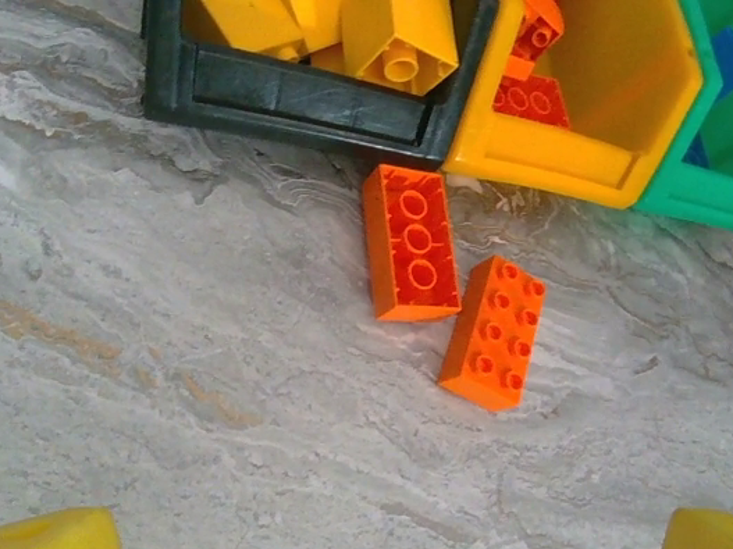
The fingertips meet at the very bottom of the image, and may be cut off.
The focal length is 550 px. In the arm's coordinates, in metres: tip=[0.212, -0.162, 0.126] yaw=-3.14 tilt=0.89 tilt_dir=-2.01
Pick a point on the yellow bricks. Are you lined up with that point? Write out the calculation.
Yellow bricks: at (397, 42)
Going straight down, the gripper lands at: (239, 531)
Offset right in the image ~ 0.029 m
Offset up in the image ~ 0.173 m
Image right, in the arm's axes = (cos(yaw), sin(yaw)) = (cos(-3.14), sin(-3.14)) = (-1.000, -0.002)
Image up, in the arm's axes = (-sin(yaw), cos(yaw)) = (0.002, -1.000)
Move = offset right * image right + offset up * image up = 0.029 * (-1.000, -0.002) + 0.173 * (0.002, -1.000) = (-0.029, -0.173) m
Target = tip + move = (0.212, -0.162) + (-0.029, -0.173) = (0.183, -0.335) m
Length of the move = sqrt((-0.029)**2 + (-0.173)**2) = 0.175 m
Lined up (within 0.02 m)? 0.175 >= 0.02, so no
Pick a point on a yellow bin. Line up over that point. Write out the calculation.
Yellow bin: at (600, 153)
Going straight down, the gripper lands at: (239, 531)
Offset right in the image ~ 0.149 m
Offset up in the image ~ 0.173 m
Image right, in the arm's axes = (cos(yaw), sin(yaw)) = (cos(-3.14), sin(-3.14)) = (-1.000, -0.002)
Image up, in the arm's axes = (-sin(yaw), cos(yaw)) = (0.002, -1.000)
Move = offset right * image right + offset up * image up = 0.149 * (-1.000, -0.002) + 0.173 * (0.002, -1.000) = (-0.149, -0.173) m
Target = tip + move = (0.212, -0.162) + (-0.149, -0.173) = (0.063, -0.335) m
Length of the move = sqrt((-0.149)**2 + (-0.173)**2) = 0.228 m
Lined up already (within 0.02 m)? 0.228 >= 0.02, so no
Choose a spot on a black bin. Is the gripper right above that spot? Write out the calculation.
Black bin: at (306, 104)
Going straight down, the gripper lands at: (239, 531)
Offset right in the image ~ 0.002 m
Offset up in the image ~ 0.150 m
Image right, in the arm's axes = (cos(yaw), sin(yaw)) = (cos(-3.14), sin(-3.14)) = (-1.000, -0.002)
Image up, in the arm's axes = (-sin(yaw), cos(yaw)) = (0.002, -1.000)
Move = offset right * image right + offset up * image up = 0.002 * (-1.000, -0.002) + 0.150 * (0.002, -1.000) = (-0.002, -0.150) m
Target = tip + move = (0.212, -0.162) + (-0.002, -0.150) = (0.210, -0.312) m
Length of the move = sqrt((-0.002)**2 + (-0.150)**2) = 0.150 m
Lined up (within 0.02 m)? 0.150 >= 0.02, so no
